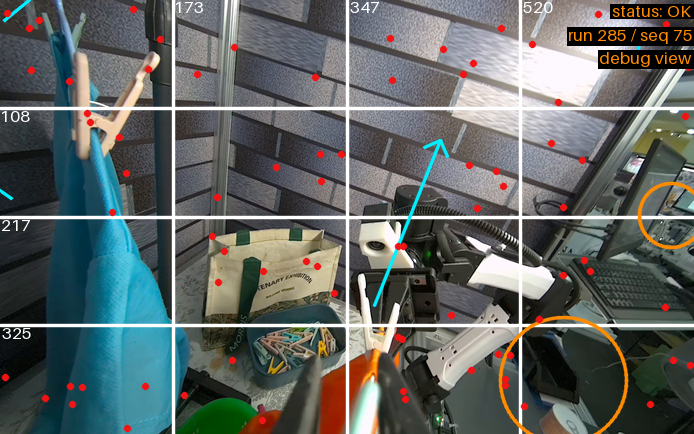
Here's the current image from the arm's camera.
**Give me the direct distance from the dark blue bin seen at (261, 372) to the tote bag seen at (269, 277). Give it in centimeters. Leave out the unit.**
18.4

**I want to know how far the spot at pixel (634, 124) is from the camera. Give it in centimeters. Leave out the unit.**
57.3

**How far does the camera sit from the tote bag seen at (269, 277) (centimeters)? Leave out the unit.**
58.7

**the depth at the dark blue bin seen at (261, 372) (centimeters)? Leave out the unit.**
53.8

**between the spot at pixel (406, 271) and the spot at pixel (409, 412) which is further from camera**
spot at pixel (406, 271)

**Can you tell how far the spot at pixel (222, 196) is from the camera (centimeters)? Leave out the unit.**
89.7

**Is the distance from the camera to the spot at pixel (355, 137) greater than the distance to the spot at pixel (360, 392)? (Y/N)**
Y

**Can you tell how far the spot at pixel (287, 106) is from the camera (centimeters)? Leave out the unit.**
75.2

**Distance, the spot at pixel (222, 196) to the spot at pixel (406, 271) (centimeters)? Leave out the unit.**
79.5

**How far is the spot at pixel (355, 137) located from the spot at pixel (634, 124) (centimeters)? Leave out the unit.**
63.3

